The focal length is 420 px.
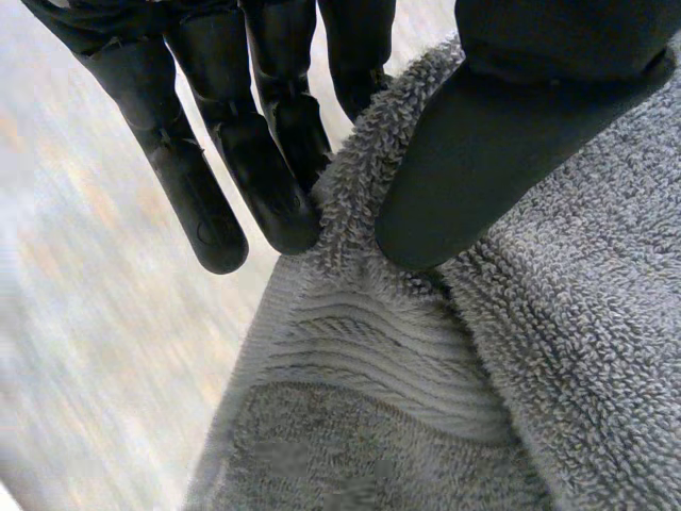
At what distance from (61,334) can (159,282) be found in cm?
13.7

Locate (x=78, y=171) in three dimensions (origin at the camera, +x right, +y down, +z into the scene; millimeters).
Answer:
(-346, -114, 544)

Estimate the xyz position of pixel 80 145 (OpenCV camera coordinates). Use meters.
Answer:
(-0.344, -0.150, 0.545)

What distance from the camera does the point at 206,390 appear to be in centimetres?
58.1

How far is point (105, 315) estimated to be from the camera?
55.1 cm

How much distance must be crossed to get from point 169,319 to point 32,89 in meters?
0.344

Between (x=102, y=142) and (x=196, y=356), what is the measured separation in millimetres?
314

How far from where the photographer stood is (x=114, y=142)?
55.4cm

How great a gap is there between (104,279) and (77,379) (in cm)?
13.5

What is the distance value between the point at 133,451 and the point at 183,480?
79mm

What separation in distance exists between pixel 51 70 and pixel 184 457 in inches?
21.42

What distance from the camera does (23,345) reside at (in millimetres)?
528

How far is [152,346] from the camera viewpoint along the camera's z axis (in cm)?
56.5

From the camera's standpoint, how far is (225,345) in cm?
58.7

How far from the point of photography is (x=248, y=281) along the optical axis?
23.45 inches

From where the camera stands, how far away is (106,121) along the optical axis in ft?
1.813

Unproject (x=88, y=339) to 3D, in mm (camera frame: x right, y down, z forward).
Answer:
(-333, 105, 546)

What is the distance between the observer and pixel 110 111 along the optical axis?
0.554m
